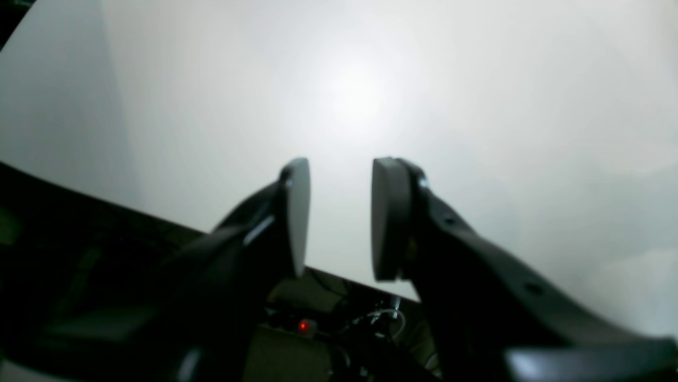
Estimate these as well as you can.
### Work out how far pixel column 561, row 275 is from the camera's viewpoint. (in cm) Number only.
23.8

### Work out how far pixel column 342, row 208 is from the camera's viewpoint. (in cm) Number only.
22.4

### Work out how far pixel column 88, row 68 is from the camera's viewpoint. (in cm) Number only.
22.0

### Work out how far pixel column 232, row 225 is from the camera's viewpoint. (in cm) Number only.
7.8

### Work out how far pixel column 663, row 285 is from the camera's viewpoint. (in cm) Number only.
25.3

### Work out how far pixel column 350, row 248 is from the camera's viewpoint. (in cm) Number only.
21.7

